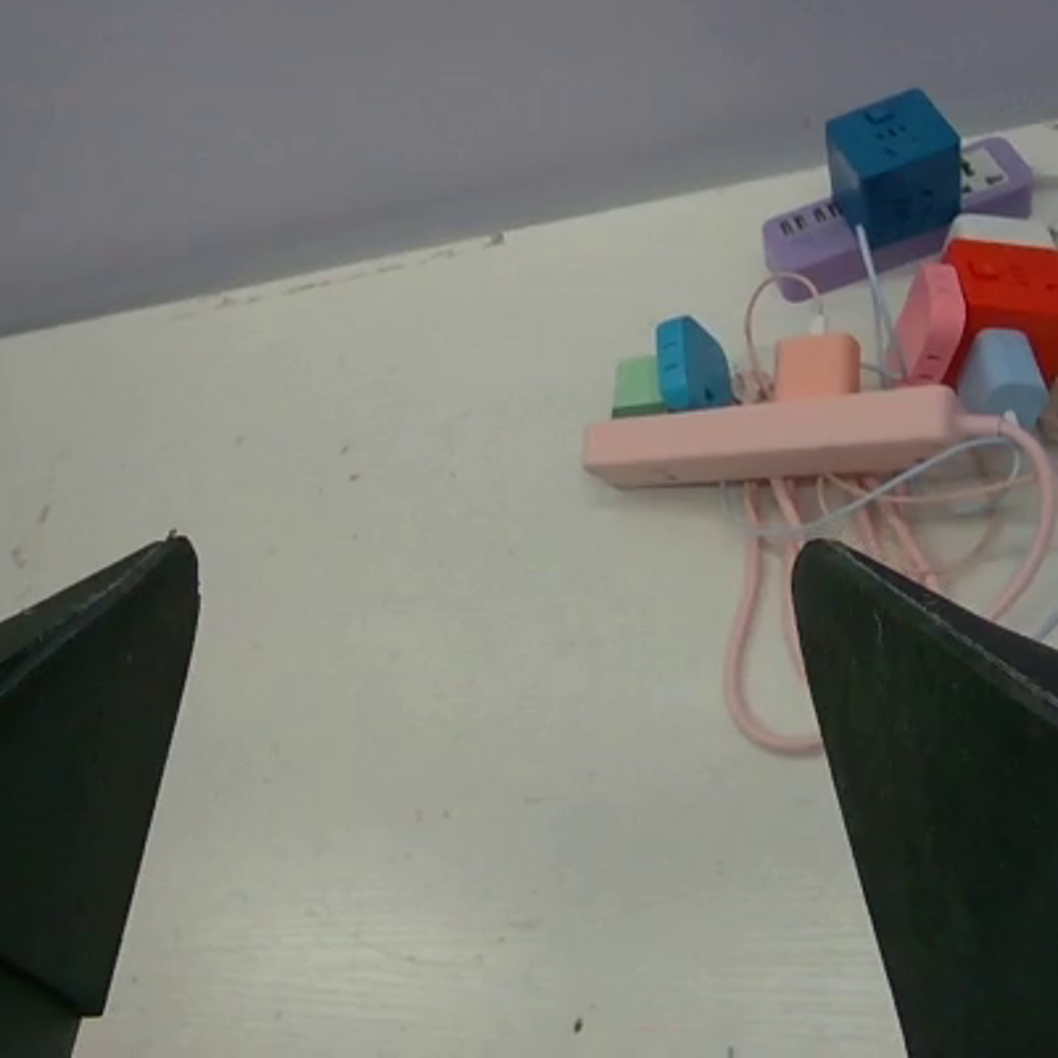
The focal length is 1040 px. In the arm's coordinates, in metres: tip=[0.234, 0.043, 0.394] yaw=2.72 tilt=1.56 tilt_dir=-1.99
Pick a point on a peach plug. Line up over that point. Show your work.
Peach plug: pixel (816, 365)
Going straight down, the gripper lands at: (803, 1031)
Offset right in the image ≈ 0.066 m
Offset up in the image ≈ 0.289 m
Image right, in the arm's axes = (cos(yaw), sin(yaw)) = (cos(2.72), sin(2.72)) = (-0.912, 0.409)
Image up, in the arm's axes = (-sin(yaw), cos(yaw)) = (-0.409, -0.912)
Move = offset right × image right + offset up × image up = 0.066 × (-0.912, 0.409) + 0.289 × (-0.409, -0.912) = (-0.178, -0.237) m
Target = tip + move = (0.234, 0.043) + (-0.178, -0.237) = (0.056, -0.194) m
Length of the move = √((-0.178)² + (-0.237)²) = 0.296 m
Already lined up (within 0.02 m)? 0.296 ≥ 0.02, so no
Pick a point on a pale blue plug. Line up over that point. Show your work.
Pale blue plug: pixel (1001, 375)
Going straight down, the gripper lands at: (803, 1031)
Offset right in the image ≈ 0.146 m
Offset up in the image ≈ 0.251 m
Image right, in the arm's axes = (cos(yaw), sin(yaw)) = (cos(2.72), sin(2.72)) = (-0.912, 0.409)
Image up, in the arm's axes = (-sin(yaw), cos(yaw)) = (-0.409, -0.912)
Move = offset right × image right + offset up × image up = 0.146 × (-0.912, 0.409) + 0.251 × (-0.409, -0.912) = (-0.236, -0.169) m
Target = tip + move = (0.234, 0.043) + (-0.236, -0.169) = (-0.002, -0.126) m
Length of the move = √((-0.236)² + (-0.169)²) = 0.290 m
Already lined up (within 0.02 m)? 0.290 ≥ 0.02, so no
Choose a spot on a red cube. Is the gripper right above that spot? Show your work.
Red cube: pixel (1017, 294)
Going straight down, the gripper lands at: (803, 1031)
Offset right in the image ≈ 0.166 m
Offset up in the image ≈ 0.294 m
Image right, in the arm's axes = (cos(yaw), sin(yaw)) = (cos(2.72), sin(2.72)) = (-0.912, 0.409)
Image up, in the arm's axes = (-sin(yaw), cos(yaw)) = (-0.409, -0.912)
Move = offset right × image right + offset up × image up = 0.166 × (-0.912, 0.409) + 0.294 × (-0.409, -0.912) = (-0.272, -0.200) m
Target = tip + move = (0.234, 0.043) + (-0.272, -0.200) = (-0.038, -0.157) m
Length of the move = √((-0.272)² + (-0.200)²) = 0.338 m
Lined up (within 0.02 m)? 0.338 ≥ 0.02, so no
